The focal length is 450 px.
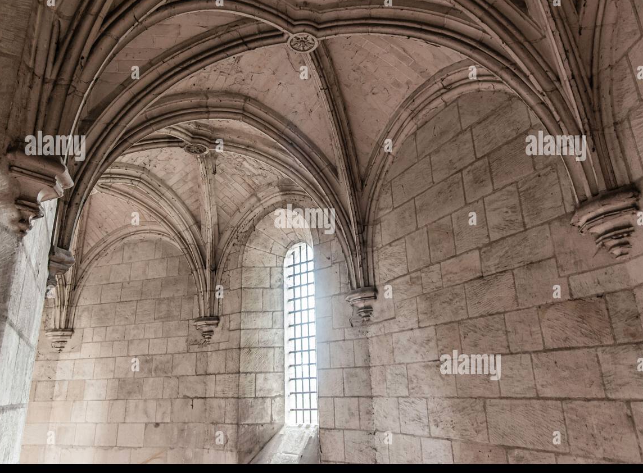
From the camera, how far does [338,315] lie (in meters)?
7.54

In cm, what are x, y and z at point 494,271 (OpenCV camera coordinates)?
(189, 39, 503)

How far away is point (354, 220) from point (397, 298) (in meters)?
1.47

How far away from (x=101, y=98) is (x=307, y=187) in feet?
11.6

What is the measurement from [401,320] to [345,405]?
5.68ft

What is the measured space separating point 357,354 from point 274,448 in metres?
2.79

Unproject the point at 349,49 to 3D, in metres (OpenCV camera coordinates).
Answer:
(0.37, -2.54, 6.25)

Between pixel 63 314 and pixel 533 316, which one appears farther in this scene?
pixel 63 314

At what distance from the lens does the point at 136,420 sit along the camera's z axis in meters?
9.54

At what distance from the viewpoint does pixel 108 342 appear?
412 inches

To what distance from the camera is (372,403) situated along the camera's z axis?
6.60 metres

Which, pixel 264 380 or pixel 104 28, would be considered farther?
pixel 264 380

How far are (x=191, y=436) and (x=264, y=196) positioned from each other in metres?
5.09

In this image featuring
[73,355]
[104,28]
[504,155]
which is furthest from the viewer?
[73,355]

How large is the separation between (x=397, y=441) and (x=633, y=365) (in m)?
3.25

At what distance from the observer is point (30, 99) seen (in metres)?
3.07

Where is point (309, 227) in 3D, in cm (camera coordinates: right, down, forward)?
(-22, -17, 848)

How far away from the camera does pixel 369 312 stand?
687 centimetres

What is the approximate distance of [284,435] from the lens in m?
8.49

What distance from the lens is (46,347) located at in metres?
10.7

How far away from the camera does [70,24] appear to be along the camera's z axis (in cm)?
359
